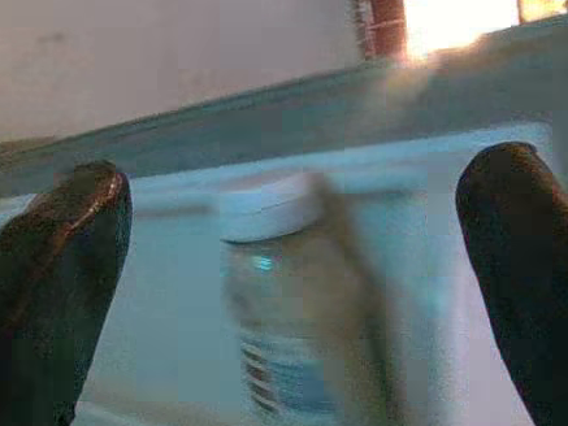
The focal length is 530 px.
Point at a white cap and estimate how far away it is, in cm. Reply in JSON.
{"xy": [265, 205], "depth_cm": 16.7}
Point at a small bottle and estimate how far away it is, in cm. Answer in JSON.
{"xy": [296, 296], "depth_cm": 16.4}
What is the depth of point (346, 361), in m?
0.17
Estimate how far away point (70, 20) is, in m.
0.82
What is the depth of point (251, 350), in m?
0.17
